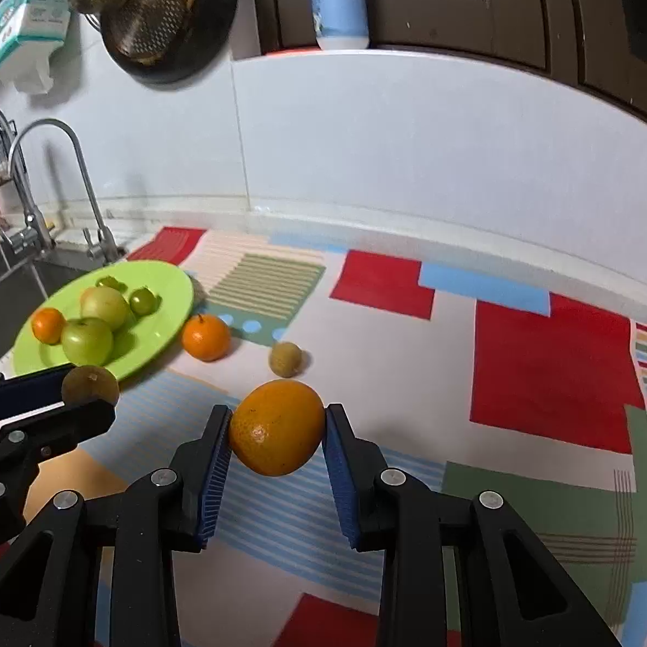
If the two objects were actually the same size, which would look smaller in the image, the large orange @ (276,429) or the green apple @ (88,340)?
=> the green apple
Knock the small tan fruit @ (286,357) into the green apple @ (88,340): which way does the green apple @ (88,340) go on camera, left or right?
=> left
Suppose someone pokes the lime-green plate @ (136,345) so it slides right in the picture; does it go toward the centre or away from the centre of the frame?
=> toward the centre
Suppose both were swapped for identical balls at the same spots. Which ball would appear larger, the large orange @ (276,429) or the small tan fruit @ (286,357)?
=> the large orange
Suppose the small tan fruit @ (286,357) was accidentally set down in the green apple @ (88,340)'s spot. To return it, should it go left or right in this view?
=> right
